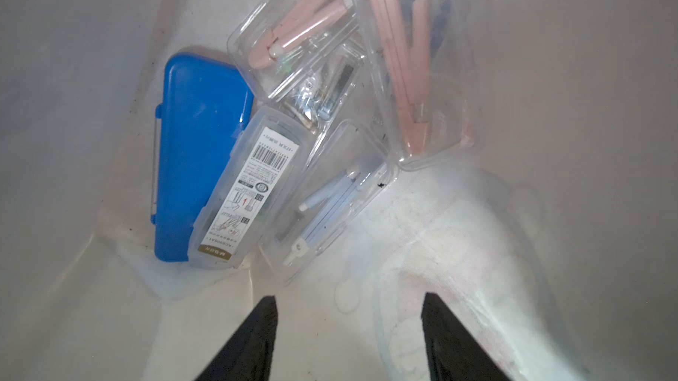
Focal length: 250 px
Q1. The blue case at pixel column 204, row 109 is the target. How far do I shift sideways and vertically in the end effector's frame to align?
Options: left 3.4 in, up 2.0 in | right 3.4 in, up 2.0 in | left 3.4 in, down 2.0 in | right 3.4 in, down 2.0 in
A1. left 3.4 in, up 2.0 in

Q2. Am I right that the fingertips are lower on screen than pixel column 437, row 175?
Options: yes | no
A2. yes

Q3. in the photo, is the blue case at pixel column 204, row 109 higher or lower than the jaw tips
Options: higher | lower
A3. higher

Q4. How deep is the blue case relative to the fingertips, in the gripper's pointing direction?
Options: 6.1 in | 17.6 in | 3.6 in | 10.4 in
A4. 3.6 in

